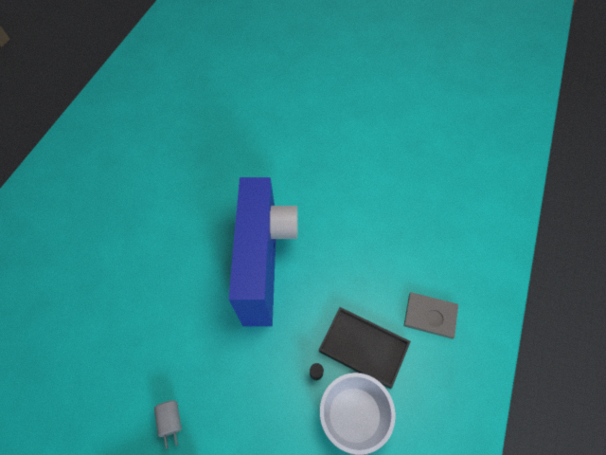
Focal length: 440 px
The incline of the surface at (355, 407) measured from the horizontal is 0 deg.
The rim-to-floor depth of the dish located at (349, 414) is 3.8 cm.
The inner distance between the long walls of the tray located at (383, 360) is 6.3 cm.
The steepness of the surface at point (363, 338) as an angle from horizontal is 0 deg.
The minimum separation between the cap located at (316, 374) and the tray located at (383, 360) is 1.8 cm.
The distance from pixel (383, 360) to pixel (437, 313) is 10.8 cm.
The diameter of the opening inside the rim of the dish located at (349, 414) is 8.5 cm.
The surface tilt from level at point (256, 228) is 0 deg.
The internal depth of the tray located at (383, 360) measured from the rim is 1.1 cm.
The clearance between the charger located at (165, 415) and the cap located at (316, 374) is 18.0 cm.
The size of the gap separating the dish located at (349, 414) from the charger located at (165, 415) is 18.1 cm.
